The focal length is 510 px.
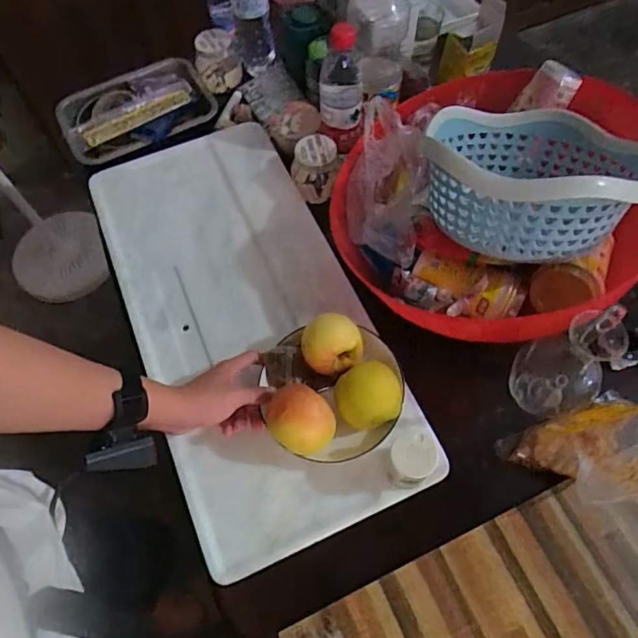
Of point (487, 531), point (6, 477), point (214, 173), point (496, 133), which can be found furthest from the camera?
point (214, 173)

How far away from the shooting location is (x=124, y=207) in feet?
2.573

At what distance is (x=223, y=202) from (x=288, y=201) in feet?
0.326

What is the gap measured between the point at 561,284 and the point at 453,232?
14.1 centimetres

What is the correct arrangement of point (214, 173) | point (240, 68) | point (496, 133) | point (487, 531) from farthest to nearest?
point (240, 68) > point (214, 173) > point (496, 133) > point (487, 531)

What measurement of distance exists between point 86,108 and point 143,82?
11.9 centimetres

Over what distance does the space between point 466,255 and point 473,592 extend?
1.255 ft

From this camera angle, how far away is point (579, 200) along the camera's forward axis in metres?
0.494

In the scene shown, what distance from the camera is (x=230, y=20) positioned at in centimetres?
87.0

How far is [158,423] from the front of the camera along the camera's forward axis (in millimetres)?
536

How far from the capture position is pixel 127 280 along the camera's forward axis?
0.729m

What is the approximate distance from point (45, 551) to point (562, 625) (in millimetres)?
513

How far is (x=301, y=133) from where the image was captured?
31.10 inches

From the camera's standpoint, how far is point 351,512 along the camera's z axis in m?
0.578

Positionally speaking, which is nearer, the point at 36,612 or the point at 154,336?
the point at 36,612

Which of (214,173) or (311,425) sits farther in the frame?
(214,173)

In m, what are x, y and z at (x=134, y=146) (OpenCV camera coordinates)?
(-0.308, -0.287, 0.847)

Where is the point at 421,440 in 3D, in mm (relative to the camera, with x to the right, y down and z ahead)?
(106, 127, 529)

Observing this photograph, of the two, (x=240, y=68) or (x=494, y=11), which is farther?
(x=240, y=68)

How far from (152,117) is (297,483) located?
651mm

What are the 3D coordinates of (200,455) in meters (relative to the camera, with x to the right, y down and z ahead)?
(-0.143, 0.165, 0.615)

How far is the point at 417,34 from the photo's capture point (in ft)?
2.890

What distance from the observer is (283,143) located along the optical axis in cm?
81.5
